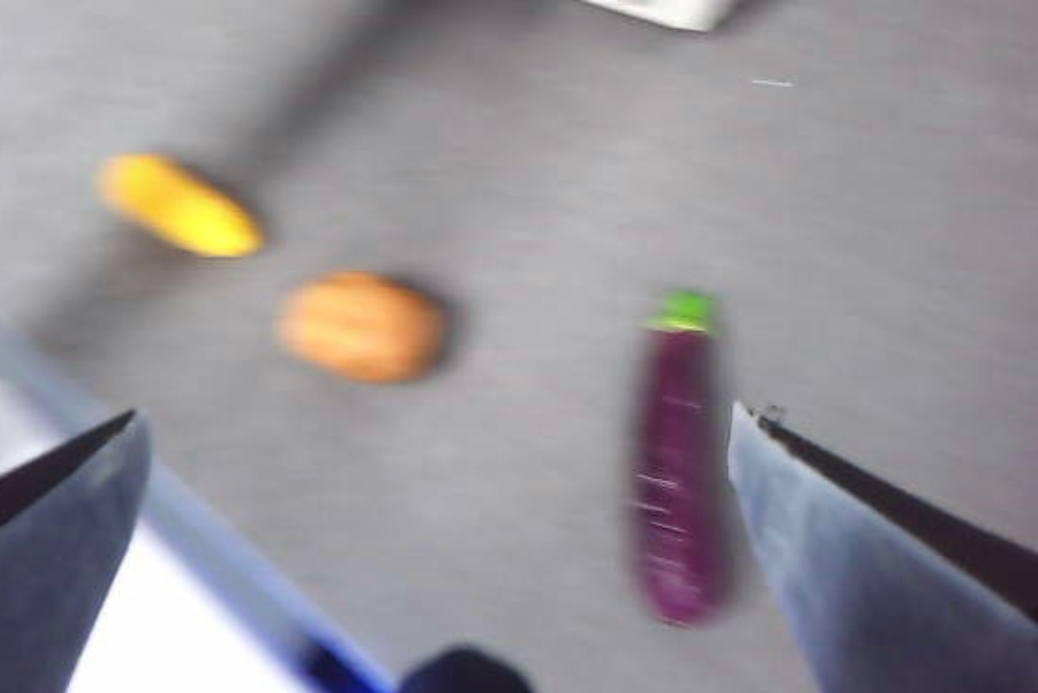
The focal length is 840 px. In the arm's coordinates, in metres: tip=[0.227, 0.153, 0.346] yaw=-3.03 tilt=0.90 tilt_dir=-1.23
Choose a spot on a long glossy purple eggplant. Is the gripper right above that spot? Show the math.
Long glossy purple eggplant: at (676, 541)
Where the gripper would land: (627, 637)
Offset right in the image ≈ 0.029 m
Offset up in the image ≈ 0.037 m
Image right, in the arm's axes = (cos(yaw), sin(yaw)) = (cos(-3.03), sin(-3.03)) = (-0.994, -0.111)
Image up, in the arm's axes = (-sin(yaw), cos(yaw)) = (0.111, -0.994)
Move = offset right × image right + offset up × image up = 0.029 × (-0.994, -0.111) + 0.037 × (0.111, -0.994) = (-0.025, -0.040) m
New position = tip + move = (0.227, 0.153) + (-0.025, -0.040) = (0.202, 0.113) m
Distance to move = √((-0.025)² + (-0.040)²) = 0.047 m
Lined up (within 0.02 m)? 0.047 ≥ 0.02, so no
